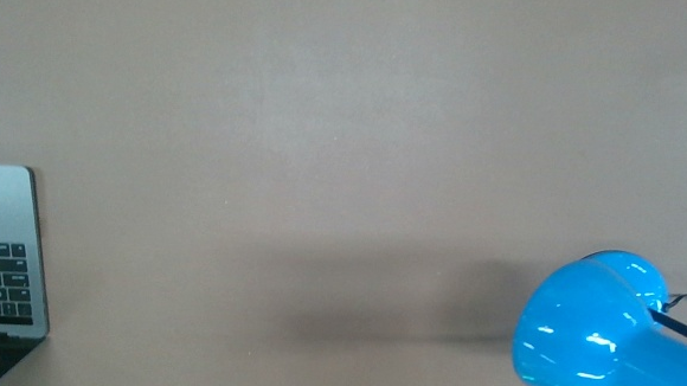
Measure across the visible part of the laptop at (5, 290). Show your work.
True span ≈ 23.5 cm
Endpoints: (5, 166), (5, 372)
Span in the image = 372 - 166 = 206 px
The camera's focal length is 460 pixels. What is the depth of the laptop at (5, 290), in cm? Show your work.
Distance from the camera = focal length · true span / span in the image = 460 · 23.5 / 206 = 52.5 cm
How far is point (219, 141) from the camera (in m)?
0.527
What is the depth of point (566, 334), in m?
0.334
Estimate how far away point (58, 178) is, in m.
0.536
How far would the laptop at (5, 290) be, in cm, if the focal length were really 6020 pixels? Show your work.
Distance from the camera = focal length · true span / span in the image = 6020 · 23.5 / 206 = 686.7 cm
